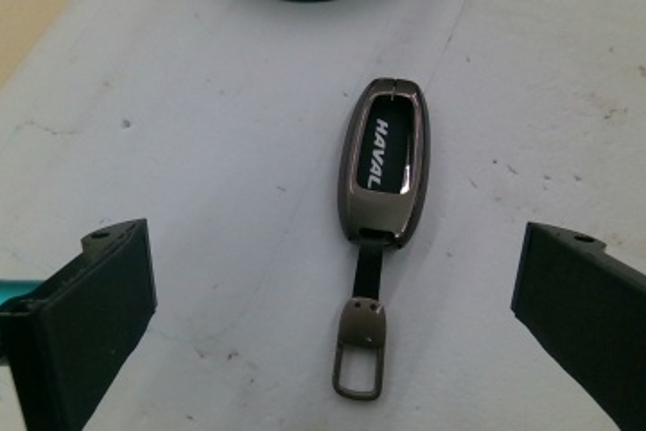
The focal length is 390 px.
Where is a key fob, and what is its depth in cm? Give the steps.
Pixel: (384, 157)
Edges: (344, 154), (426, 167)
Span in pixels = √((426 − 344)² + (167 − 154)²) = 83 px
Physical span ≈ 3.8 cm
Distance from the camera = focal length × physical span / span in pixels = 390 × 3.8 / 83 = 17.9 cm
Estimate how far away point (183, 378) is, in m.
0.175
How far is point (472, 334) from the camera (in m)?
0.168
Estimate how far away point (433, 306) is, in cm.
17.4
